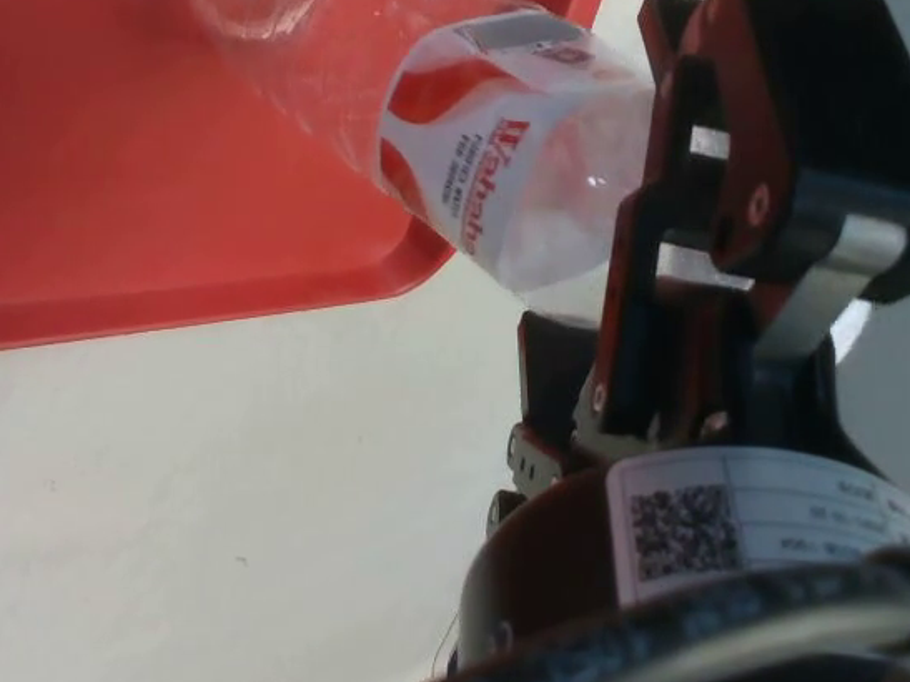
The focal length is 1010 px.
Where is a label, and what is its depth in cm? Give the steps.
Pixel: (483, 90)
Edge pixels: (413, 212), (559, 18)
Apparent size = √((559 − 413)² + (212 − 18)²) = 243 px
Physical size ≈ 6.2 cm
Distance = focal length × physical size / apparent size = 1010 × 6.2 / 243 = 25.8 cm
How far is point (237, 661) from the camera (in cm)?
60.0
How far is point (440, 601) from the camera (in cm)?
75.1
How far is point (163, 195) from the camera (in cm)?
36.1
